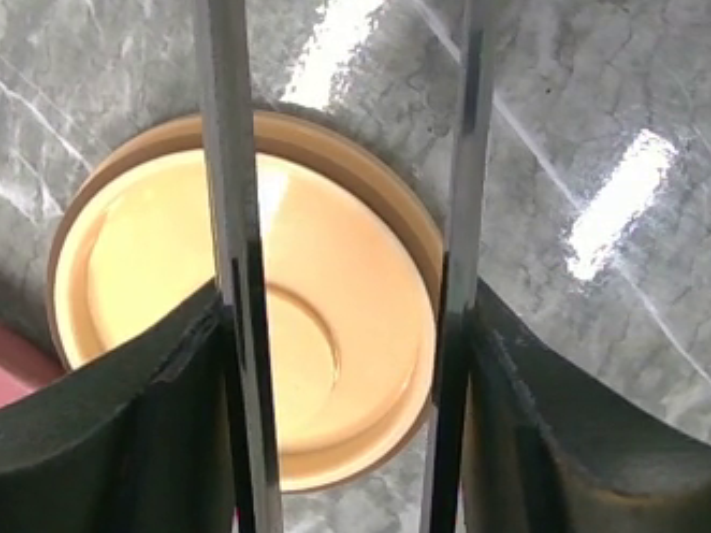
1. How far does the camera sit from the spot at (520, 71)?
201 millimetres
2. Which is closest to the camera between the orange round lid at (349, 375) and the spot at (26, 463)?
The spot at (26, 463)
3. Give the depth of the spot at (555, 46) relative to the camera.
197 millimetres
4. Which object lies further away from the lens, the spot at (93, 119) or the spot at (553, 33)?
The spot at (93, 119)
5. depth from camera for the spot at (334, 239)
216 millimetres
